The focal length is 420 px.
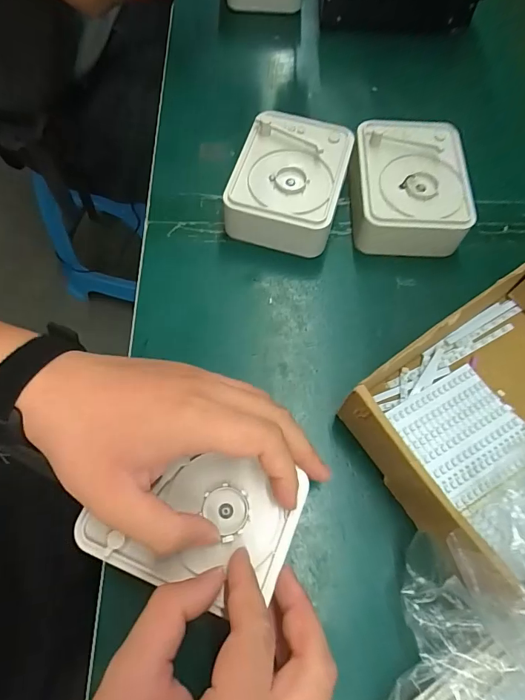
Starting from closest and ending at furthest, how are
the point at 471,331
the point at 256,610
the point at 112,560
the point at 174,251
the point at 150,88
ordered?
the point at 256,610 → the point at 112,560 → the point at 471,331 → the point at 174,251 → the point at 150,88

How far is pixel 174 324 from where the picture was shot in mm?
371

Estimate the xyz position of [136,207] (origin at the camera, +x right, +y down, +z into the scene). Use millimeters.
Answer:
(-226, -254, 750)

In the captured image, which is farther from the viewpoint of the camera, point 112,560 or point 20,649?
point 20,649

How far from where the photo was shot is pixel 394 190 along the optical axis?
0.371m

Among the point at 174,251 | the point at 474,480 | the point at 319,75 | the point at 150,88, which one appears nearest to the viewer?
the point at 474,480

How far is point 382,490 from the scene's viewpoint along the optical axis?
1.025ft

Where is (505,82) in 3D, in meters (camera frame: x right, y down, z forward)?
(0.303, -0.333, 0.523)

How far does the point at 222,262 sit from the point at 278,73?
262 millimetres

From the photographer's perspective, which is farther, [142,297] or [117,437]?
[142,297]

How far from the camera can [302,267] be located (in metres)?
0.388

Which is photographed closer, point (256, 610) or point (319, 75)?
point (256, 610)

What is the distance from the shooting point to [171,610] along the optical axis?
0.214 meters

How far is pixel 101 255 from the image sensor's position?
114.9cm

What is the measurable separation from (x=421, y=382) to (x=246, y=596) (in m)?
0.208

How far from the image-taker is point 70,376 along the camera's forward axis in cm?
23.7

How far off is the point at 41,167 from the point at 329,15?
50.1 cm

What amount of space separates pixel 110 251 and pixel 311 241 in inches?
35.64

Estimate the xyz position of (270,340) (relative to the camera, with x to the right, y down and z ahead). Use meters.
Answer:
(0.007, -0.008, 0.356)

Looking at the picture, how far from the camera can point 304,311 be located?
36.9 cm

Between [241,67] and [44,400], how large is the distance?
46.6cm

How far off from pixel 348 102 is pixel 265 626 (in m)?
0.522

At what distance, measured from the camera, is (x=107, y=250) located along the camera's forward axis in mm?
1134
